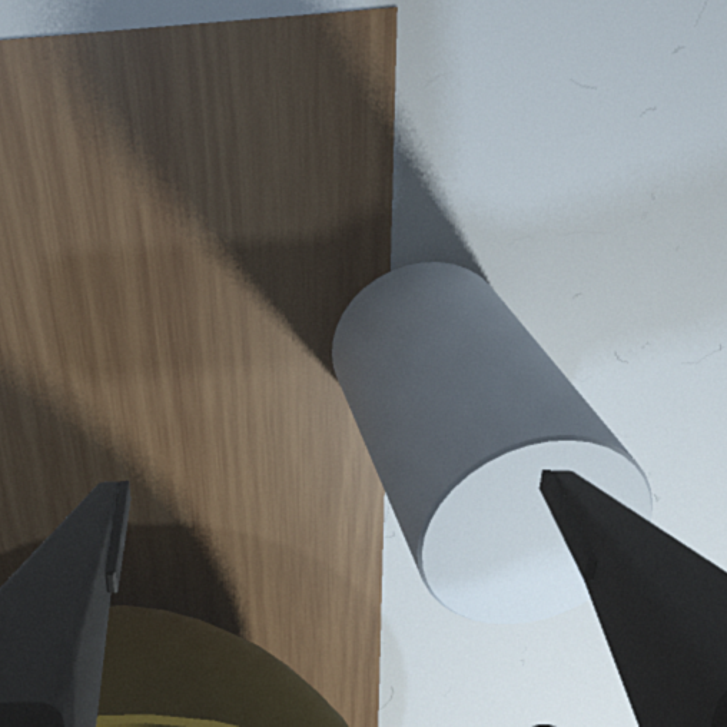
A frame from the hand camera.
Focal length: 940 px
Question: What is the distance that the fingertips are from the cylinder?
A) 0.9 in
B) 1.6 in
C) 0.5 in
D) 2.9 in
Answer: B)

Question: What is the distance that the fingertips are from the spot at [168, 651]?
A) 4.0 in
B) 13.6 in
C) 7.4 in
Answer: A)

Question: What is the distance that the fingertips are from the spot at [690, 130]?
A) 6.4 in
B) 21.6 in
C) 11.7 in
Answer: A)

